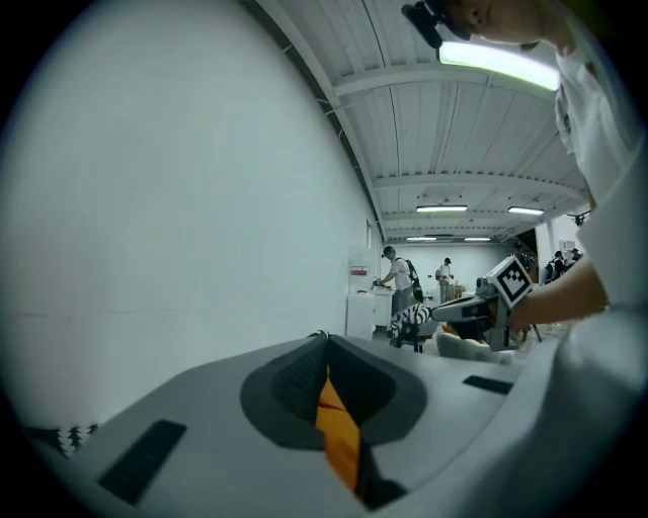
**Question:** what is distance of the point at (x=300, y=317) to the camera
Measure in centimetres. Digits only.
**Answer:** 86.4

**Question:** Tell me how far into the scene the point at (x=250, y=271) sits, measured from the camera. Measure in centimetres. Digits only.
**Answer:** 57.2

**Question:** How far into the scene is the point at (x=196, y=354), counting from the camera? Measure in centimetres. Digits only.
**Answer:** 34.9

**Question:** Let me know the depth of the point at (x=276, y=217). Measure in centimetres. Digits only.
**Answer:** 71.4

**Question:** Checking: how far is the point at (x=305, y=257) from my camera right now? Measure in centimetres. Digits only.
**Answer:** 93.2

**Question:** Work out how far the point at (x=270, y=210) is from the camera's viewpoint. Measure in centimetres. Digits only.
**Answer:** 67.6

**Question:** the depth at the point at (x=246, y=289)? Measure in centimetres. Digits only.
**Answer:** 55.2

